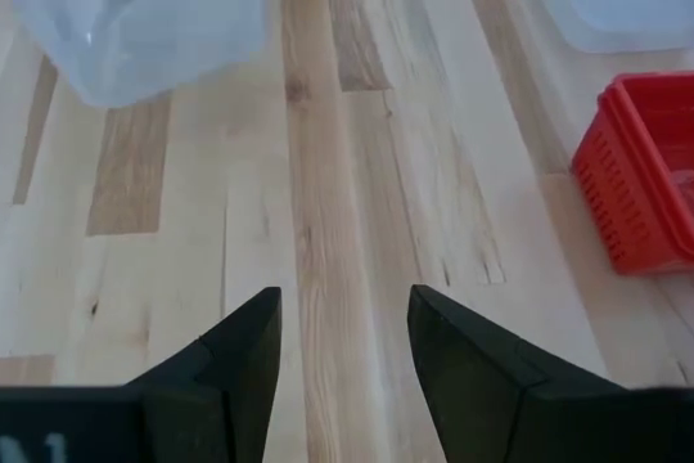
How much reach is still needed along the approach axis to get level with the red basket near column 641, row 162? Around 132 mm
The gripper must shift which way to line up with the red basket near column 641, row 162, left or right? Right
